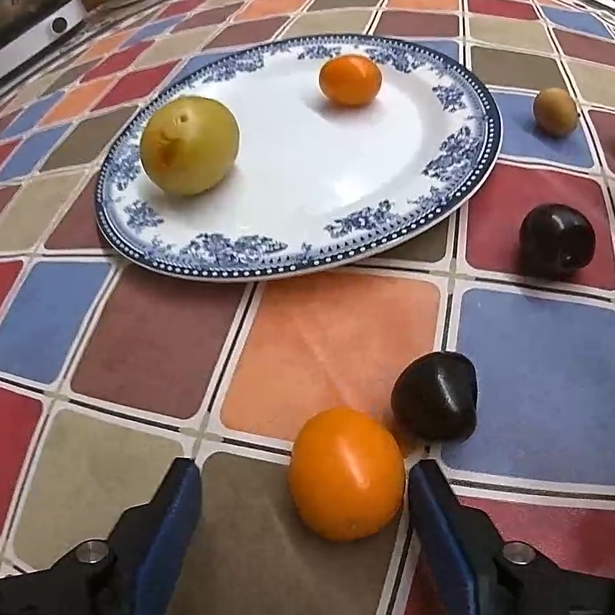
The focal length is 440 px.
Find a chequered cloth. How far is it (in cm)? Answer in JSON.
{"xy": [166, 342], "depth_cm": 17.1}
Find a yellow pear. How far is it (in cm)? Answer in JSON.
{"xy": [189, 145], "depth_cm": 16.9}
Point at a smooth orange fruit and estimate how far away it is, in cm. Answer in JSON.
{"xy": [347, 473], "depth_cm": 10.9}
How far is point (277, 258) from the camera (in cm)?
16.3
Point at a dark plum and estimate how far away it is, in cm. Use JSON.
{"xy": [436, 396], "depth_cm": 11.7}
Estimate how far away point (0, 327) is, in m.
0.200
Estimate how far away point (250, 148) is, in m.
0.214
